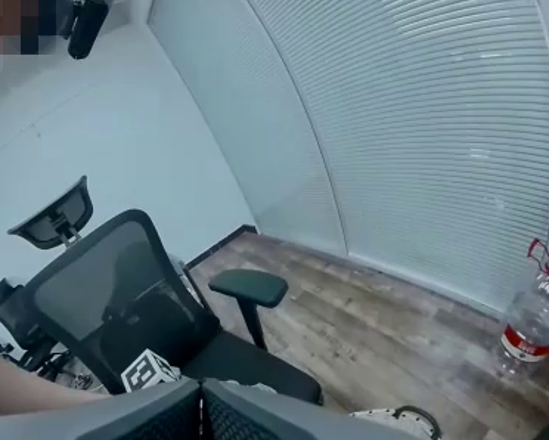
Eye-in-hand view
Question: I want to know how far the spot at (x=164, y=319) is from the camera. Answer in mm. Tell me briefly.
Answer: The camera is 647 millimeters from the spot at (x=164, y=319).

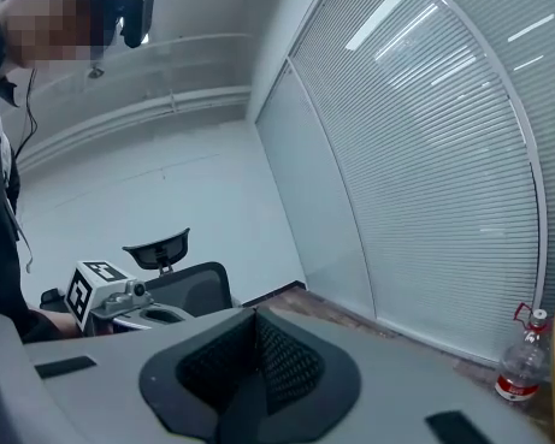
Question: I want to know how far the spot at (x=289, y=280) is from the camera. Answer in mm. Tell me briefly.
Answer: The camera is 2579 millimeters from the spot at (x=289, y=280).

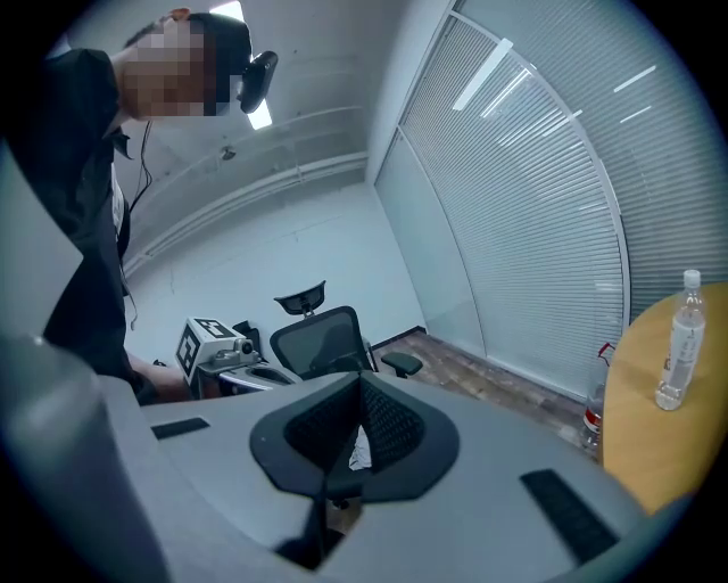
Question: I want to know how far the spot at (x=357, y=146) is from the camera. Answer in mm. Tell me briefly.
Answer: The camera is 2260 millimeters from the spot at (x=357, y=146).

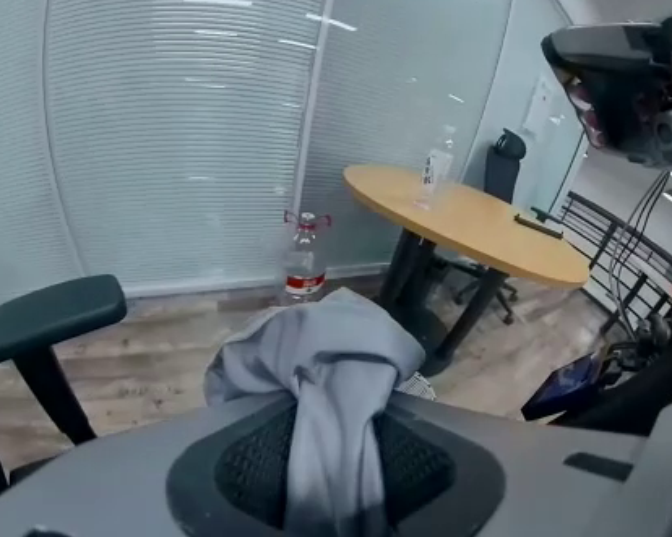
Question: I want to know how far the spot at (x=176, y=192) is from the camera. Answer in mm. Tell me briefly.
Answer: The camera is 935 millimeters from the spot at (x=176, y=192).

